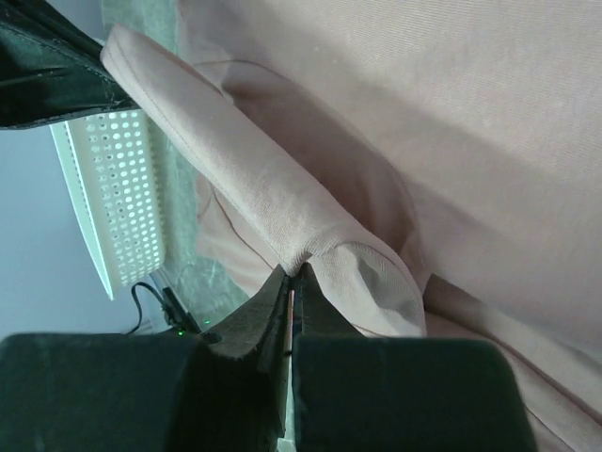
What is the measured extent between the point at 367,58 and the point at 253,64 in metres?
0.09

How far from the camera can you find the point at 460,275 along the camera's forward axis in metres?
0.15

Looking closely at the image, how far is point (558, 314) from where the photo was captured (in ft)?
0.41

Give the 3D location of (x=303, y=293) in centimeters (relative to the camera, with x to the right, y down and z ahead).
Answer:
(-0.1, 2.0, 10.7)

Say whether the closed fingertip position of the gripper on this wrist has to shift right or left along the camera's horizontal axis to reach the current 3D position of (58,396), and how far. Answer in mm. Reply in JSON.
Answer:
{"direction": "left", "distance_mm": 16}

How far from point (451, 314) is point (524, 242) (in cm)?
4.9

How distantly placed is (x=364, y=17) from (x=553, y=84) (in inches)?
3.11

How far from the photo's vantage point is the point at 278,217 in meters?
0.13

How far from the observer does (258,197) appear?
13.6 centimetres

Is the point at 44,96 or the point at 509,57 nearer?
the point at 509,57

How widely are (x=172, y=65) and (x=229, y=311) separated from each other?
281 millimetres

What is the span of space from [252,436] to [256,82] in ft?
0.66

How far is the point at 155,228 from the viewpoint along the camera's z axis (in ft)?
1.65

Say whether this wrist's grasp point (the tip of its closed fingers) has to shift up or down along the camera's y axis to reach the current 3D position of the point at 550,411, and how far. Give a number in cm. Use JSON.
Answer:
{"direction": "down", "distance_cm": 5.0}

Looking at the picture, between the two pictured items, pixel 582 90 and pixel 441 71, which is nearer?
pixel 582 90

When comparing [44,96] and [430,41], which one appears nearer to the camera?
[430,41]

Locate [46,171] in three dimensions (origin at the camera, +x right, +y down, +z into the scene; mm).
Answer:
(-418, -83, 584)

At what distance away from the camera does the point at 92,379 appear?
32mm

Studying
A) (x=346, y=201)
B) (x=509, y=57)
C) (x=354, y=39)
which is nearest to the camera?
(x=509, y=57)

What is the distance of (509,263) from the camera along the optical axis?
0.438 feet

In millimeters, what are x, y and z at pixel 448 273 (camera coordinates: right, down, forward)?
(59, 21, 155)

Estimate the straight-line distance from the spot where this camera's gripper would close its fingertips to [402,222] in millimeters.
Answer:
54

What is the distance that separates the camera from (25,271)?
0.64 m

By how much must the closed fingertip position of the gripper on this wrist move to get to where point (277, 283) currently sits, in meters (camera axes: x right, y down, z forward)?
(-0.005, 0.000, -0.032)

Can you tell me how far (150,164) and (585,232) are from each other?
1.453ft

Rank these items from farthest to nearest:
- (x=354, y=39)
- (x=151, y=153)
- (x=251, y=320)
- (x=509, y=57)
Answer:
1. (x=151, y=153)
2. (x=354, y=39)
3. (x=509, y=57)
4. (x=251, y=320)

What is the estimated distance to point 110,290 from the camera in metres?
0.50
